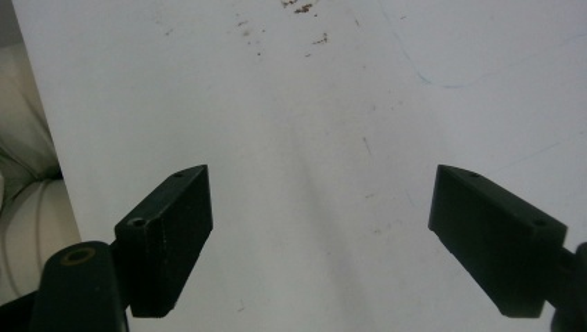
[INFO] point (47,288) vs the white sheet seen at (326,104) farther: The white sheet seen at (326,104).
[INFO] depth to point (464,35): 0.25 m.
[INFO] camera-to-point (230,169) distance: 0.24 m.
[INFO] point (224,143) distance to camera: 0.24 m.
